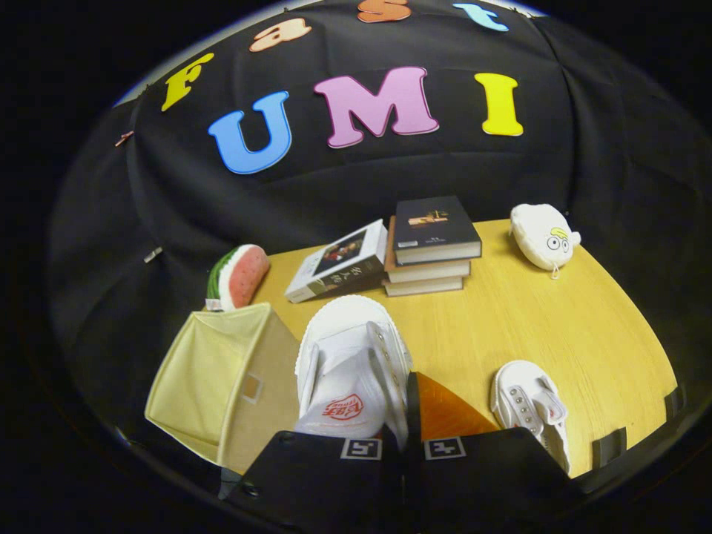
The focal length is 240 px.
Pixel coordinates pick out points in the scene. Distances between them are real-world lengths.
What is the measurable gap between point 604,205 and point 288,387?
112.5 cm

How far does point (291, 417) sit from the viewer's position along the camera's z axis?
27.2cm

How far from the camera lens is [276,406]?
25.5 cm

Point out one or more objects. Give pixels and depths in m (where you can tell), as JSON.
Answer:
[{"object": "open box", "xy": [219, 386]}, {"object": "tabletop", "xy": [552, 325], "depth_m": 0.305}]

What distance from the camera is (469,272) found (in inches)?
17.34

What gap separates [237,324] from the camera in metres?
0.350

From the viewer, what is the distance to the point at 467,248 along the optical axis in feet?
1.355

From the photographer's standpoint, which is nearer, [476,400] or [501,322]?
[476,400]

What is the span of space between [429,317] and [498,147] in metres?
0.711

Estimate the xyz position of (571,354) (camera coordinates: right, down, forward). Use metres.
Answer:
(0.330, 0.159, 0.246)

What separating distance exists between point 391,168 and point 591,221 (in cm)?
83.3

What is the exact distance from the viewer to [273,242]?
942 millimetres

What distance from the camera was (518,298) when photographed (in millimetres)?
387

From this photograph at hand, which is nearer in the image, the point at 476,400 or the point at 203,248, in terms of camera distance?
the point at 476,400

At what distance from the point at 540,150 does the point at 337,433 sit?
103.1 cm

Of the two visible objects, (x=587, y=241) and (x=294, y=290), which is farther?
(x=587, y=241)

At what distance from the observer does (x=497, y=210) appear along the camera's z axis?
30.95 inches

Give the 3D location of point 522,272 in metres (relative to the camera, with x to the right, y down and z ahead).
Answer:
(0.358, 0.011, 0.439)
